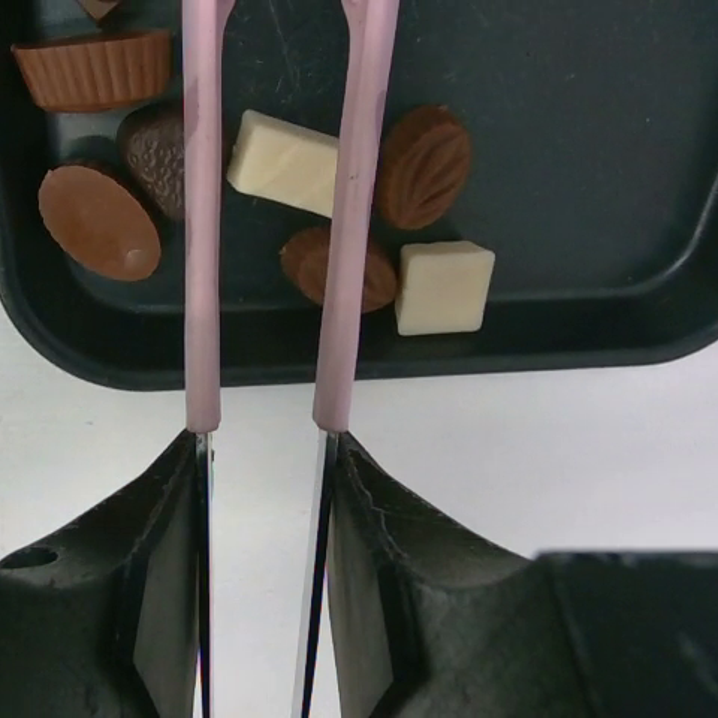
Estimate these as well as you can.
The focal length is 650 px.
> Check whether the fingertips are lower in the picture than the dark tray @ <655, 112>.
yes
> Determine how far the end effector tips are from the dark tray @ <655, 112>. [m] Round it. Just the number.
0.16
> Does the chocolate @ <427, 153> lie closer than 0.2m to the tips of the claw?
yes
